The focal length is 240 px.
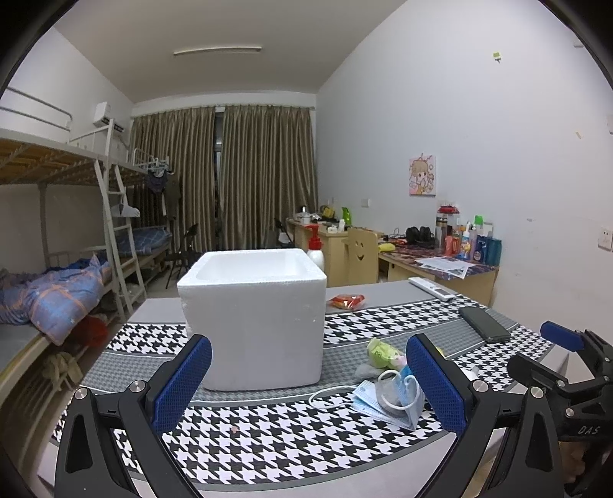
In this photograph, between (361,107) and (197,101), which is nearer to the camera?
(361,107)

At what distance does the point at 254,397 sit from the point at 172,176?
3867mm

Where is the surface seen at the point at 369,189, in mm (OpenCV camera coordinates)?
(645, -809, 2340)

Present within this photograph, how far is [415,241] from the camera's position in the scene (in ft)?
4.807

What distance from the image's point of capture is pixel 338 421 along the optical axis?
0.240 meters

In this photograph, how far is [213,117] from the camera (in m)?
3.176

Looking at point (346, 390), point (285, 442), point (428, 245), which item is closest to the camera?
point (285, 442)

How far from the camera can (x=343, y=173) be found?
289.6cm

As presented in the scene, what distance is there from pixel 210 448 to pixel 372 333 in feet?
1.173

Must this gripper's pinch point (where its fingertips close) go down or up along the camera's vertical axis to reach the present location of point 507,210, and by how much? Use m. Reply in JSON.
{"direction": "up", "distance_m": 0.339}

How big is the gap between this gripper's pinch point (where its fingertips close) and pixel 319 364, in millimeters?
195

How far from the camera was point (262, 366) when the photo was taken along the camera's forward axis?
0.281 m

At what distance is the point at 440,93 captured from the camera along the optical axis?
3.788 feet

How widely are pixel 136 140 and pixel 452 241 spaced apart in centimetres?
465.2

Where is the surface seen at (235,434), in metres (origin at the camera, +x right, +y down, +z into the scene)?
(-0.084, 0.194, 0.213)

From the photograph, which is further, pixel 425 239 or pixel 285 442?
pixel 425 239

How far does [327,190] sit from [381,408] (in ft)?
11.592

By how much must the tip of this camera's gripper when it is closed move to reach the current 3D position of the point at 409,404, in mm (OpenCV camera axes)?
(107, 111, 72)

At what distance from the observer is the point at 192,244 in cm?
360.5

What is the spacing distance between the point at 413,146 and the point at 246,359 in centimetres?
193.0

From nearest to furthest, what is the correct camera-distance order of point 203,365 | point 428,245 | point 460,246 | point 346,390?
point 203,365, point 346,390, point 460,246, point 428,245

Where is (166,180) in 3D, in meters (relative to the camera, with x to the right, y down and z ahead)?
(-1.873, -1.141, 2.563)

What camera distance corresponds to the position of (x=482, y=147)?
3.238 ft

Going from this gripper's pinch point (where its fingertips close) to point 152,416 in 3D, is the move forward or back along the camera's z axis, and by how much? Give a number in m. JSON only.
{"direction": "back", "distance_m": 0.077}

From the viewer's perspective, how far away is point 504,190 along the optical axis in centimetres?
91.2

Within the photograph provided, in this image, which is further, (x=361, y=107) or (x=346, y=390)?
(x=361, y=107)

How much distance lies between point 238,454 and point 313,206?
4037 millimetres
